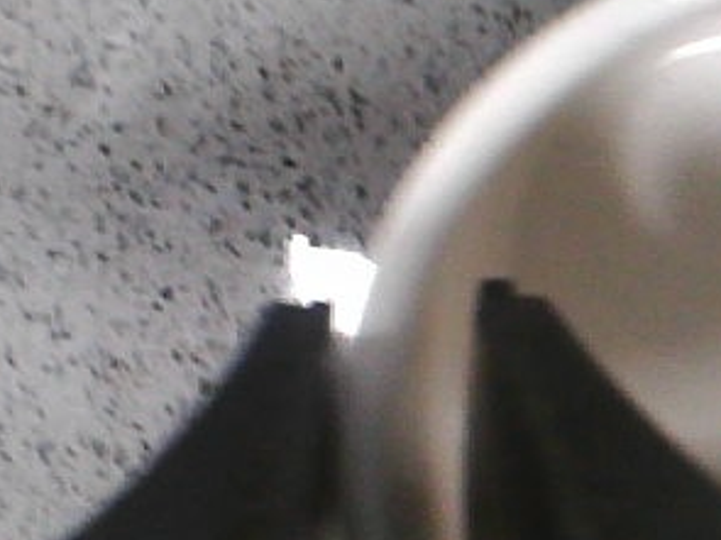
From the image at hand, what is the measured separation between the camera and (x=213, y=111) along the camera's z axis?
0.195m

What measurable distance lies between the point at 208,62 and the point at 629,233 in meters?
0.072

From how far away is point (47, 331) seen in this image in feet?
0.685

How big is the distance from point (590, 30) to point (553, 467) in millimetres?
40

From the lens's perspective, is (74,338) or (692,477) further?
(74,338)

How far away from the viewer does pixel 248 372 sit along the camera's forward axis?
10.3 cm

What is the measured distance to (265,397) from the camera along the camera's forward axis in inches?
3.87

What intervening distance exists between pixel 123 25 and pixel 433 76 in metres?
0.052

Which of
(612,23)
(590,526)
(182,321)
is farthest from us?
(182,321)

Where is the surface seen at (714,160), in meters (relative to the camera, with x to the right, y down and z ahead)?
(0.052, -0.016, 0.173)

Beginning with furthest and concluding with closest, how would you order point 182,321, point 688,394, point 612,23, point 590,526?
point 182,321, point 688,394, point 612,23, point 590,526

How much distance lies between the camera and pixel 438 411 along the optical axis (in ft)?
0.388

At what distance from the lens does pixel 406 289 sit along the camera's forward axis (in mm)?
110

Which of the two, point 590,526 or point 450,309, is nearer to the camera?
point 590,526

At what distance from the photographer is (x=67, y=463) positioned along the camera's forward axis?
0.699 feet

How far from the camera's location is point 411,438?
0.113 metres

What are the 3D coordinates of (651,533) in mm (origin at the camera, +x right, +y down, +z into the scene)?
(18, 16, 78)

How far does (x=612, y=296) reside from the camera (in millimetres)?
180

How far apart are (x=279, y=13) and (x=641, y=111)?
0.196ft

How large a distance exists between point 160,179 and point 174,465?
116 millimetres

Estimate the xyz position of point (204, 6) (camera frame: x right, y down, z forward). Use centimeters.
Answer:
(-2.6, -4.3, 19.2)

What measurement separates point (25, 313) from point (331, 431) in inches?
4.57
